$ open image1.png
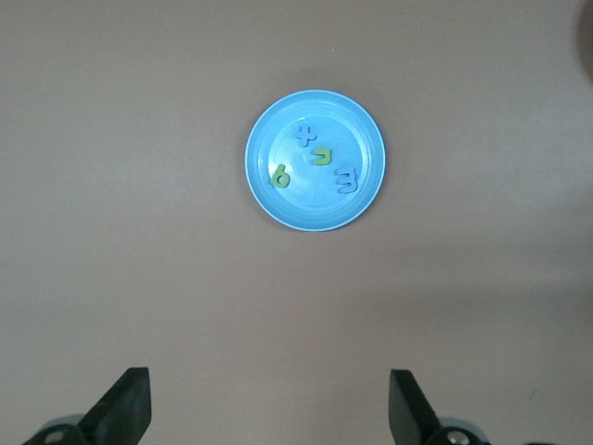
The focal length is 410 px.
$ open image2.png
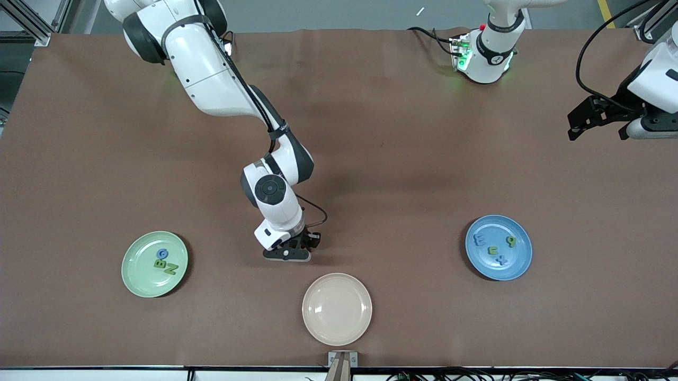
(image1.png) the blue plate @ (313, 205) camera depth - 60.5cm
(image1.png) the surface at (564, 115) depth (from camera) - 58.7cm
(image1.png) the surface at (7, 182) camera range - 62.9cm
